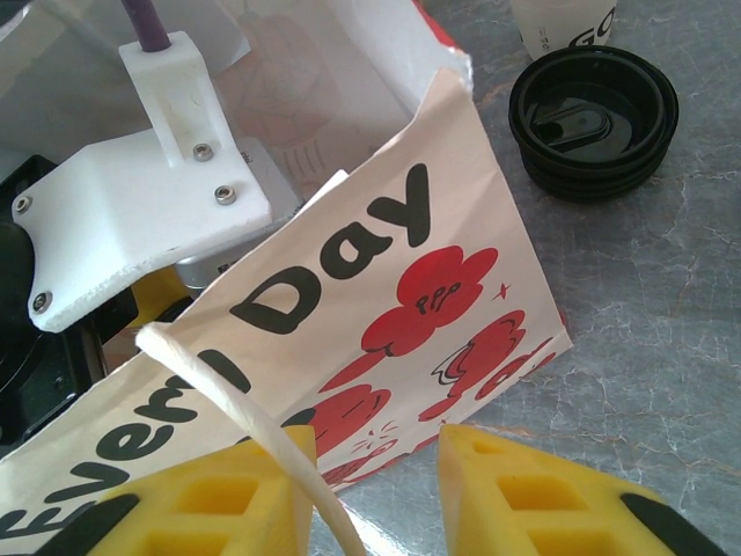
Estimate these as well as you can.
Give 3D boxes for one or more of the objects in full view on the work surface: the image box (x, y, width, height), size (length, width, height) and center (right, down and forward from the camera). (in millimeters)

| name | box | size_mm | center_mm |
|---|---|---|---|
| black plastic cup lid | [509, 46, 169, 156] | [86, 84, 74] | [139, -91, 281] |

